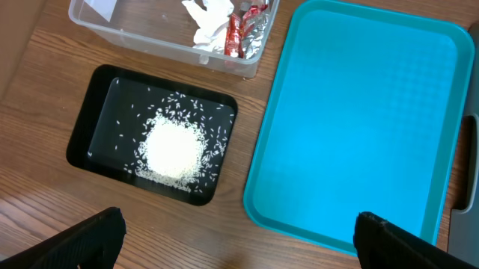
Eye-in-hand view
How should the TCP move vertically in its camera image, up or down, to point straight at the red foil wrapper at (235, 45)?
A) up
B) down
-> A
How far left/right must the TCP travel to sit in line with the black tray at (100, 150)?
A) right 26.0 centimetres
B) left 26.0 centimetres
-> B
What lateral offset do the fingertips have to make up to be aligned with the teal tray at (356, 145)?
A) left 19.6 centimetres
B) right 19.6 centimetres
-> B
Is the red foil wrapper at (235, 45) left or right of the gripper, and by how much?
-> Left 0.9 centimetres.
